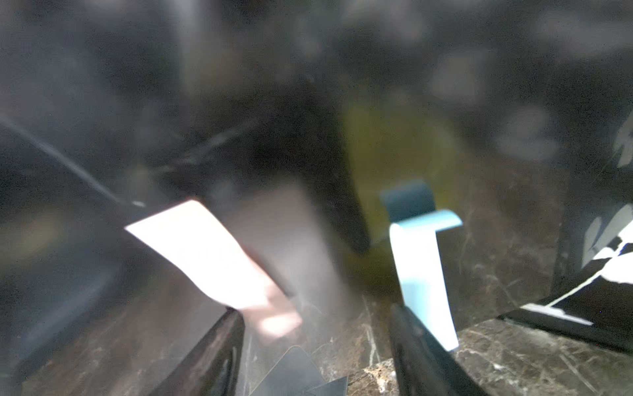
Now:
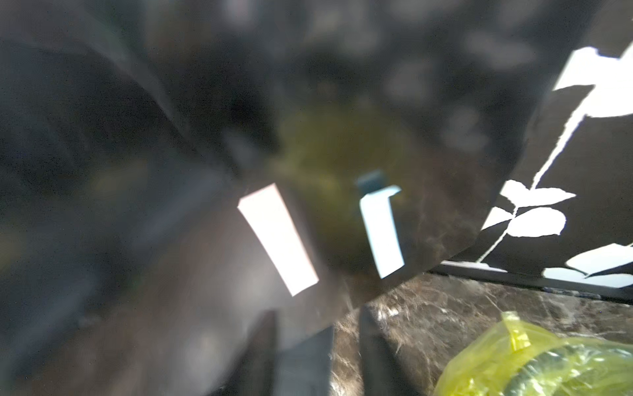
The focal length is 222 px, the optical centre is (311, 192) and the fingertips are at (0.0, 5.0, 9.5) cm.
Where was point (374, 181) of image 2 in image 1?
[411, 194]
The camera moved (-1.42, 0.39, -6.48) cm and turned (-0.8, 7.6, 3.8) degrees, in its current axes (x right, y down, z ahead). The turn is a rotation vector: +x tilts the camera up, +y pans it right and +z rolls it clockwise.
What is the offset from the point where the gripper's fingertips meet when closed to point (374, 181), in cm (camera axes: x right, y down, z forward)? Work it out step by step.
Match in image 1: (411, 194)
Lens distortion: small
With the camera's turn undone = (411, 194) rotated by (0.8, -7.6, -3.8) degrees = (377, 186)
Disparity in y = 186 - 181 = 5 px, too small to triangulate
Depth: about 14.4 cm
Right of the camera = (x - centre x) * depth / focal length = (374 - 311) * 14.4 / 222 = 4.1 cm
Down from the camera = (y - centre y) * depth / focal length = (181 - 192) * 14.4 / 222 = -0.7 cm
From the fingertips = (right, down, depth) - fingertips = (4.1, -0.7, 14.4) - (0.0, 5.0, 9.5) = (4.1, -5.7, 4.9) cm
Is that point where the fingertips would close? no
